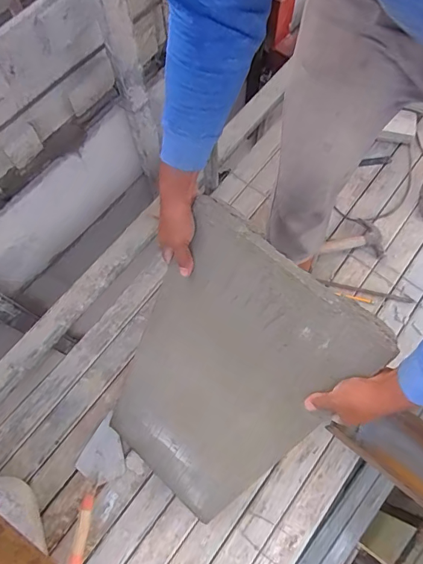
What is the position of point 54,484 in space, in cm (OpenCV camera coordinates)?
(-41.3, 53.3, 107.7)

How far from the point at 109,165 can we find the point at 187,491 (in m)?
1.125

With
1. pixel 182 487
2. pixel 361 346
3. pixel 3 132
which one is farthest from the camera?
pixel 3 132

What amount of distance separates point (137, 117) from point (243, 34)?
0.956m

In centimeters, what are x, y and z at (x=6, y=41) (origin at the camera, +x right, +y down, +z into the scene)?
(-47.4, -55.6, 94.5)

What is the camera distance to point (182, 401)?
83.4 cm

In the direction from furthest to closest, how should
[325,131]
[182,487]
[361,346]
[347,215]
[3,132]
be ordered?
[347,215], [3,132], [182,487], [325,131], [361,346]

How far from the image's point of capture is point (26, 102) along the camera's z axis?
110.5 cm

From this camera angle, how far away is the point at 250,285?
1.979ft

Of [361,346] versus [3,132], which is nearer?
[361,346]

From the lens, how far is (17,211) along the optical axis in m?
1.204

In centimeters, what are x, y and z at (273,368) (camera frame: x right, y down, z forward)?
(9.8, 13.6, 64.6)

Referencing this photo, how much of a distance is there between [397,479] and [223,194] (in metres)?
0.949

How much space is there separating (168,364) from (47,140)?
0.860 m

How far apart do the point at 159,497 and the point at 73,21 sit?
1251mm

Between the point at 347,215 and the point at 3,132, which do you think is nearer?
the point at 3,132

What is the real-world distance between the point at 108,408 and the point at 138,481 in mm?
208

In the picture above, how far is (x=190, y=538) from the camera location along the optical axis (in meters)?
1.019

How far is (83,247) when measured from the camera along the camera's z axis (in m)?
1.603

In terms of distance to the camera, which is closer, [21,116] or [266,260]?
[266,260]

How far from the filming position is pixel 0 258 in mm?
1270

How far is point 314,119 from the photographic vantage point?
0.605 m

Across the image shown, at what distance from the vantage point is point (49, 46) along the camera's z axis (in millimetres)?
1044
